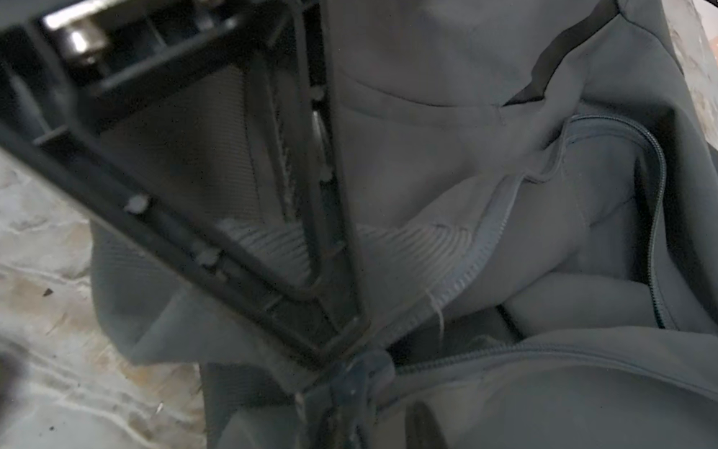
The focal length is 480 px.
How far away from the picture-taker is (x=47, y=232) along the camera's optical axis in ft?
0.57

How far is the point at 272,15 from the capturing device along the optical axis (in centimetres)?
8.5

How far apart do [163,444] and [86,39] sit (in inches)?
5.93

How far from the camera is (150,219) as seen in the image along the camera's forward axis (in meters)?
0.08

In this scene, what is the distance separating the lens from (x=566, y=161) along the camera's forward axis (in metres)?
0.30

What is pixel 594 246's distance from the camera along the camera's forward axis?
313 millimetres

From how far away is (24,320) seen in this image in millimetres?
168

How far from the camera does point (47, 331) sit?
0.17m

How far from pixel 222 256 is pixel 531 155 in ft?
0.79

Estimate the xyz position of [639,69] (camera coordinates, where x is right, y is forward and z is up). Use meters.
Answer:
(0.204, 0.332, 0.106)

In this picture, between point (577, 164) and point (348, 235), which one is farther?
point (577, 164)

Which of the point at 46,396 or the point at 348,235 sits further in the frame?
the point at 46,396

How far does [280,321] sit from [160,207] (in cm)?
3.0

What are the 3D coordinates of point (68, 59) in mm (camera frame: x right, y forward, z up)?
(-42, 69, 23)

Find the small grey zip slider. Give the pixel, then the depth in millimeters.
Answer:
(355,377), 105 millimeters

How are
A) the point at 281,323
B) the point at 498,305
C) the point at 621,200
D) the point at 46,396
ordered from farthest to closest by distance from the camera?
the point at 621,200
the point at 498,305
the point at 46,396
the point at 281,323

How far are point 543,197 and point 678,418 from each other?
0.12 meters

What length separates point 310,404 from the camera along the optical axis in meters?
0.10
